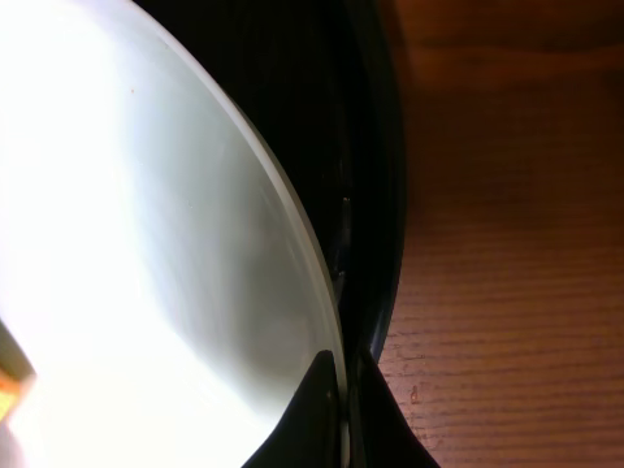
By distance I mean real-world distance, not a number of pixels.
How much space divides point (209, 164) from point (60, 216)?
2.18 inches

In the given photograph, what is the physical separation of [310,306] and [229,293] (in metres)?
0.025

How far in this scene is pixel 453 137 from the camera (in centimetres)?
15.0

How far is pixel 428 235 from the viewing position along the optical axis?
0.153m

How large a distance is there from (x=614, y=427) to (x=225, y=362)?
0.487 feet

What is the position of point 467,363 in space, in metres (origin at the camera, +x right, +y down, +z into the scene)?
(0.059, 0.049, 0.156)

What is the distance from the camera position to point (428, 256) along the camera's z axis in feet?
0.505

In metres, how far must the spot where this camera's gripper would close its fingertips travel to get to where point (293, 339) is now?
0.023

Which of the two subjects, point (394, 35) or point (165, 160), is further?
point (394, 35)

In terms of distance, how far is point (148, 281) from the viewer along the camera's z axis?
0.131 meters

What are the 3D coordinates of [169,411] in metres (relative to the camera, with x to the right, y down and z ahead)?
(-0.044, 0.055, 0.134)

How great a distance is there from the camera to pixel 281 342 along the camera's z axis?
0.384 ft

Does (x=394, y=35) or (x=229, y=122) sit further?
(x=394, y=35)

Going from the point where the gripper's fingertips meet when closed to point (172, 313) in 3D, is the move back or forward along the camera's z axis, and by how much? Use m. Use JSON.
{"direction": "forward", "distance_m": 0.035}

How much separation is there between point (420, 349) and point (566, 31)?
0.127m

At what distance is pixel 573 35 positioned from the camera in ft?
0.474

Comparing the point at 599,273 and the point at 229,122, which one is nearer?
the point at 229,122

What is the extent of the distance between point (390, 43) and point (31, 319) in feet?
0.506

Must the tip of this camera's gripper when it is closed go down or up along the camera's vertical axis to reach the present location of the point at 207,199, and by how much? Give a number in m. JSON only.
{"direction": "up", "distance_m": 0.044}

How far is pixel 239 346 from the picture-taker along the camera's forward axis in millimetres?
123

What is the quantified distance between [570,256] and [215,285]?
12.7 centimetres

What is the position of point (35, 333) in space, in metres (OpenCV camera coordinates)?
(-0.091, 0.033, 0.144)

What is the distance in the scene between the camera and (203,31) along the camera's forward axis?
0.492 feet

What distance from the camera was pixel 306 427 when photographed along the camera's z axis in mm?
65

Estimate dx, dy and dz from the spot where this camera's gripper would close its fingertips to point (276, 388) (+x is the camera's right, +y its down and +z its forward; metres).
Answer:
(-0.016, 0.009, 0.024)
